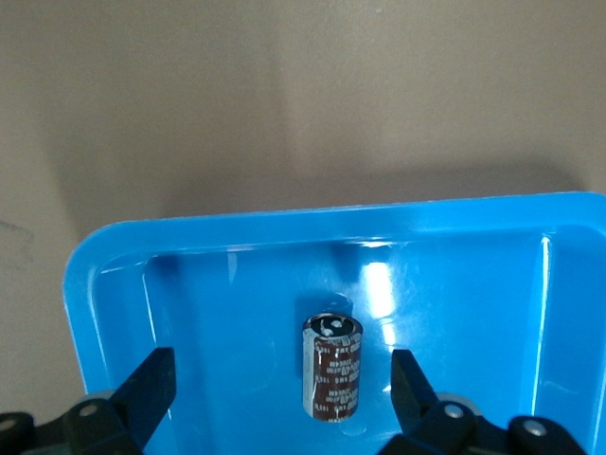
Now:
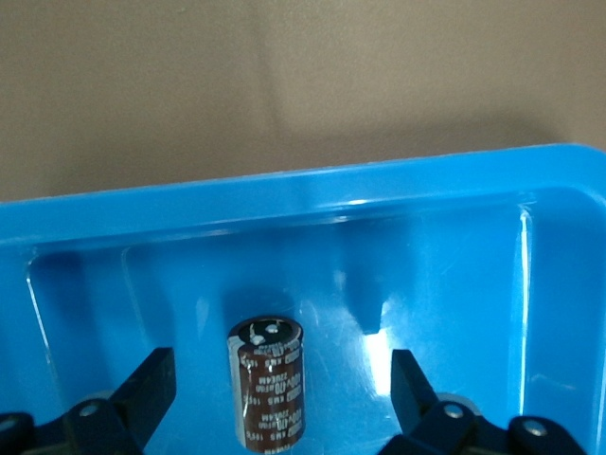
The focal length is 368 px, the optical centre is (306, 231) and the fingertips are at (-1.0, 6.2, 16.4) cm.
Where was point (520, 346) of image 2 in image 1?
[535, 351]
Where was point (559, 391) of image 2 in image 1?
[566, 393]
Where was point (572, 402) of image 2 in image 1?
[577, 403]
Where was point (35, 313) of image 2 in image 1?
[146, 304]
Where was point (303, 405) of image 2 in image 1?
[358, 386]
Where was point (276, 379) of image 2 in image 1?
[343, 363]
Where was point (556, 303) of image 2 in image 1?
[569, 317]
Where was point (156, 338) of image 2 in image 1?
[247, 327]
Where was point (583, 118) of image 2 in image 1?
[600, 164]
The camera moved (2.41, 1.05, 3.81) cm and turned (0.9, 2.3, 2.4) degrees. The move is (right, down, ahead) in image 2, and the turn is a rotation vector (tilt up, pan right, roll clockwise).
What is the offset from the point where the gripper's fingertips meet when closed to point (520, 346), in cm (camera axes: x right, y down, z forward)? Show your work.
Match in image 1: (535, 351)
Lens distortion: small
Corrected for the turn = (535, 351) rotated by (-0.9, -2.3, -2.4) degrees = (521, 345)
Disparity in x = 521 − 520 = 1 px, too small to triangulate
Depth ≈ 17.0 cm
Right of the camera = (x − centre x) × depth ÷ focal length = (520 − 306) × 17.0 ÷ 368 = 9.9 cm
Down from the camera = (y − centre y) × depth ÷ focal length = (346 − 231) × 17.0 ÷ 368 = 5.3 cm
Offset = (right, down, depth) − fingertips = (9.9, 5.3, 17.0) − (-1.0, 6.2, 16.4) = (10.9, -0.9, 0.6) cm
Between the fingers? no
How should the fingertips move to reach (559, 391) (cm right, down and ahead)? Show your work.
Match in image 1: (566, 393)
Lens distortion: small
Corrected for the turn = (566, 393) rotated by (-0.9, -2.3, -2.4) degrees = (553, 385)
Disparity in x = 553 − 559 = -6 px, too small to triangulate
Depth ≈ 16.0 cm
Right of the camera = (x − centre x) × depth ÷ focal length = (559 − 306) × 16.0 ÷ 368 = 11.0 cm
Down from the camera = (y − centre y) × depth ÷ focal length = (391 − 231) × 16.0 ÷ 368 = 7.0 cm
Offset = (right, down, depth) − fingertips = (11.0, 7.0, 16.0) − (-1.0, 6.2, 16.4) = (12.0, 0.8, -0.4) cm
Between the fingers? no
